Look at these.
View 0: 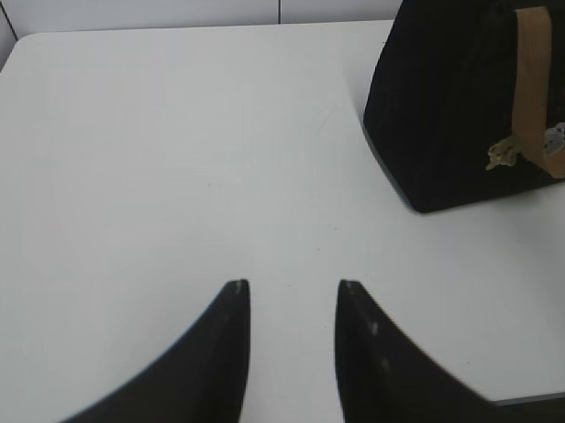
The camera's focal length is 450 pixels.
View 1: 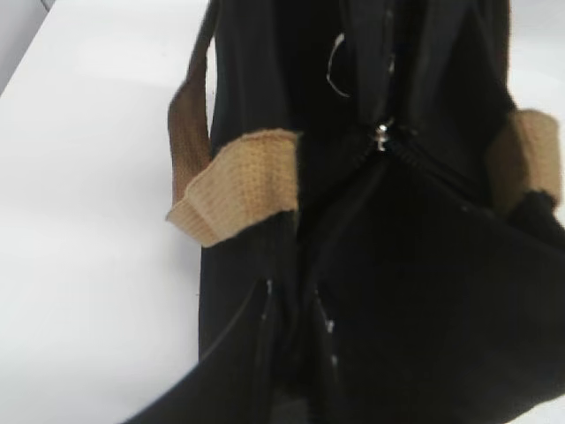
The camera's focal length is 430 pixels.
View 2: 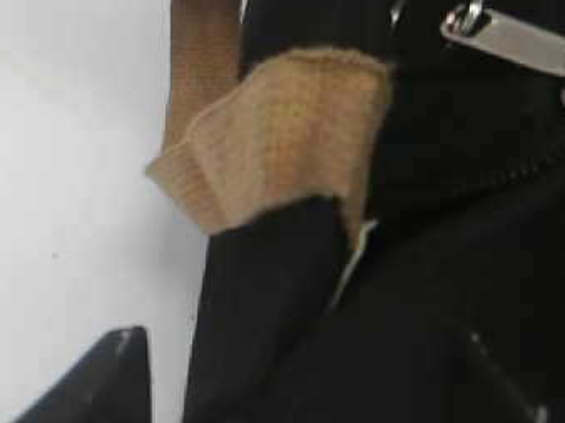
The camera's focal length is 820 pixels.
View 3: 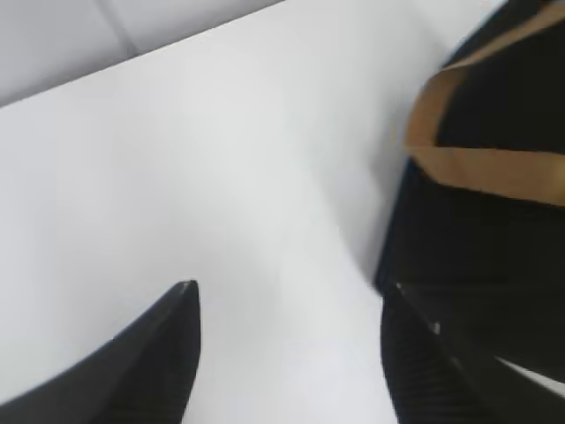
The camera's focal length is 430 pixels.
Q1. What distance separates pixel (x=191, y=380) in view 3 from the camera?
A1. 0.110 m

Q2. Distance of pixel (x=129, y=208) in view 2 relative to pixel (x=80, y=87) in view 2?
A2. 0.050 m

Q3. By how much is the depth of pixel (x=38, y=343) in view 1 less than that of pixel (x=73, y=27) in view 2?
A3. 0.066 m

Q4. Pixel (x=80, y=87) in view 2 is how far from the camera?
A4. 0.290 m

